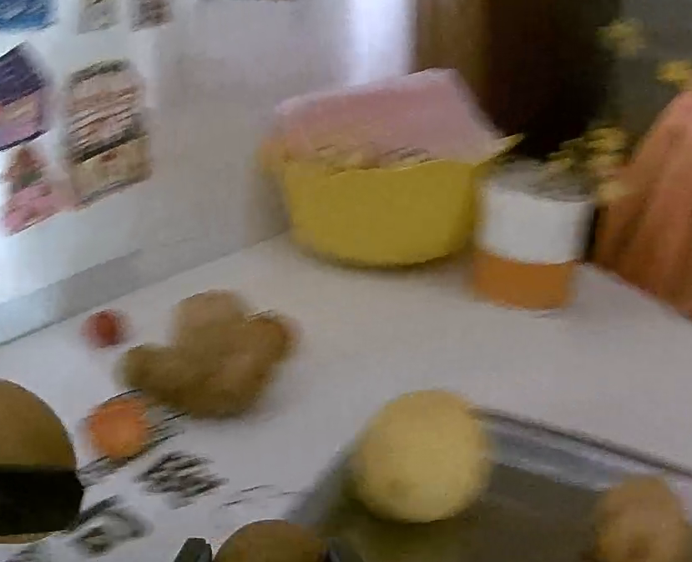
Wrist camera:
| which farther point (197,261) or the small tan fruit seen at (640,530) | point (197,261) |
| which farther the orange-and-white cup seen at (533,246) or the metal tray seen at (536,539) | the orange-and-white cup |
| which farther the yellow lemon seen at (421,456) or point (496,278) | point (496,278) |
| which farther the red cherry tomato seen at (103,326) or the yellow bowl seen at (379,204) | the yellow bowl |
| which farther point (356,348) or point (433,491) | point (356,348) |
